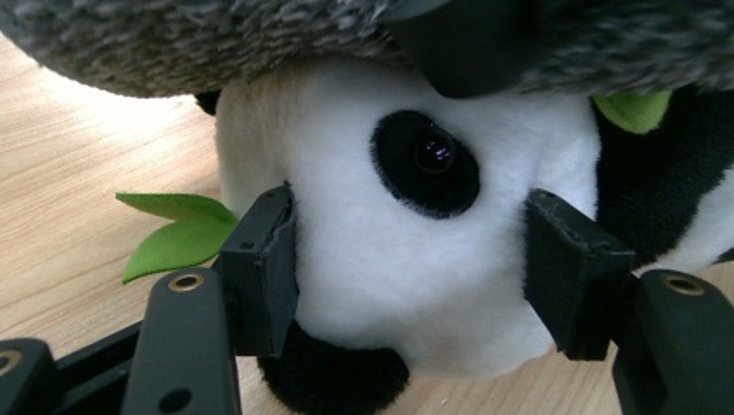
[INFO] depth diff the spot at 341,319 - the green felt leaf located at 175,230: -27mm.
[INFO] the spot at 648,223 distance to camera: 95mm.
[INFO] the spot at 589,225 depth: 69mm.
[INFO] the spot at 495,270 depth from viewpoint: 82mm.
